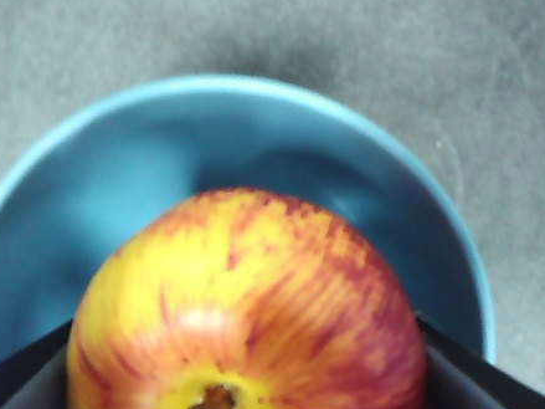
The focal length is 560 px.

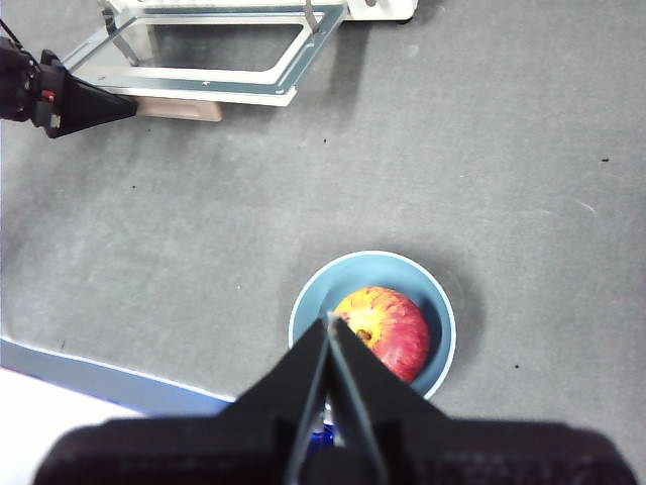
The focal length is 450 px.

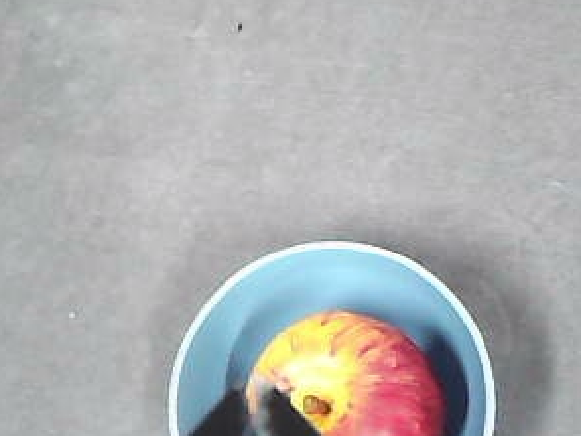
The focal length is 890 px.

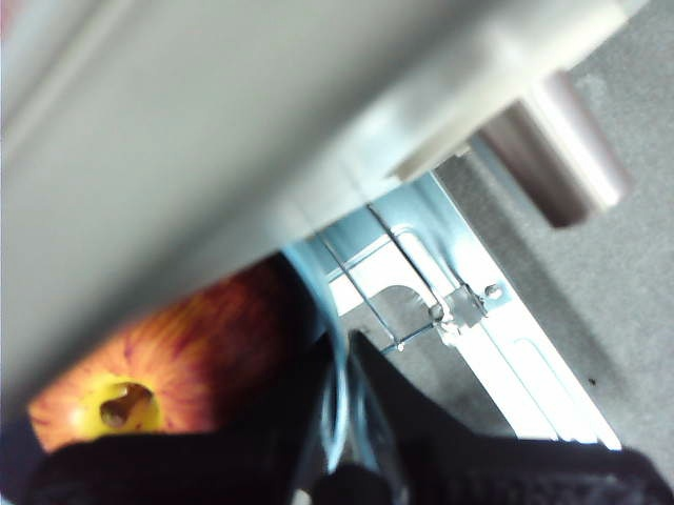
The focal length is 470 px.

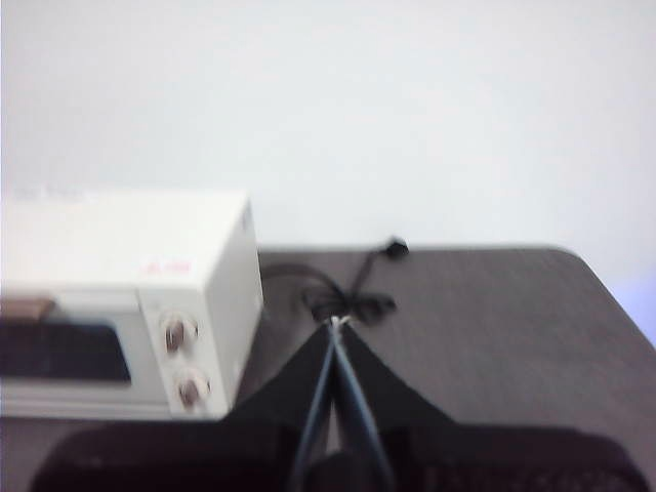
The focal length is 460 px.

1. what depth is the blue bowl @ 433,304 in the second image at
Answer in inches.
About 13.6 inches
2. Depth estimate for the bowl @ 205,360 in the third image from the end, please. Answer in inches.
About 13.9 inches
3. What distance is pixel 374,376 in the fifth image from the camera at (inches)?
About 3.8 inches
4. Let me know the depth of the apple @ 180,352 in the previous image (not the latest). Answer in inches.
About 4.2 inches
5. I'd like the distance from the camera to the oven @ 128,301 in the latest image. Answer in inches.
About 17.1 inches
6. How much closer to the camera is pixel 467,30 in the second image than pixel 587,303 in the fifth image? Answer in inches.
10.2 inches
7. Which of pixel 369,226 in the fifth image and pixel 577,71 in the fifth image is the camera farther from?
Pixel 369,226 in the fifth image
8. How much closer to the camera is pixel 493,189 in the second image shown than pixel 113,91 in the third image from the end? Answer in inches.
2.6 inches
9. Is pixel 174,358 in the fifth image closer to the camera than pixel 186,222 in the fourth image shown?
No
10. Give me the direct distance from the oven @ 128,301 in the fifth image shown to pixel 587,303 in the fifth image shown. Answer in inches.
About 25.5 inches
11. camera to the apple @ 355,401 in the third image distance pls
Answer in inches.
About 12.2 inches
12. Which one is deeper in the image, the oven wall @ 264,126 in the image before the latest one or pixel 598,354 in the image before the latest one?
Pixel 598,354 in the image before the latest one
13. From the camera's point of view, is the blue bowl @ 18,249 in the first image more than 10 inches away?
No
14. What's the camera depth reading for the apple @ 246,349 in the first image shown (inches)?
About 3.4 inches
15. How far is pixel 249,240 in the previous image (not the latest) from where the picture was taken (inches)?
About 4.1 inches
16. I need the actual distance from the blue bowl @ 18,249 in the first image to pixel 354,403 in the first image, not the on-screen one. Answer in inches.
About 3.5 inches
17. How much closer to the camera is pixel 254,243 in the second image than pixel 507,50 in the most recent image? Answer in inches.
9.9 inches
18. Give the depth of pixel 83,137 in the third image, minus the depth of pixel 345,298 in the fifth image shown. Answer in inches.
-9.4 inches
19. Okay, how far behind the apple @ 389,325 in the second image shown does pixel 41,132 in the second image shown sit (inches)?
About 10.2 inches
